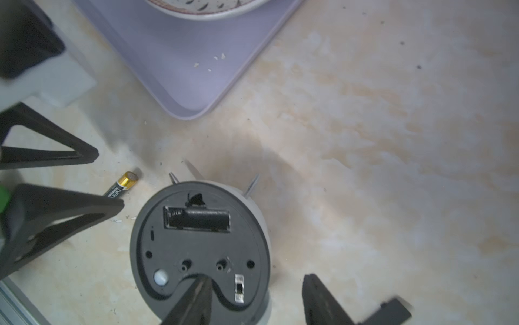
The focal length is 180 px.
quick check: the alarm clock located at (202,247) left or right of the tool tip
Answer in JSON. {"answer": "left"}
Moving forward 8 centimetres along where it's aimed, does the hand stay short of the alarm clock located at (202,247)? Answer in JSON. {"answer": false}
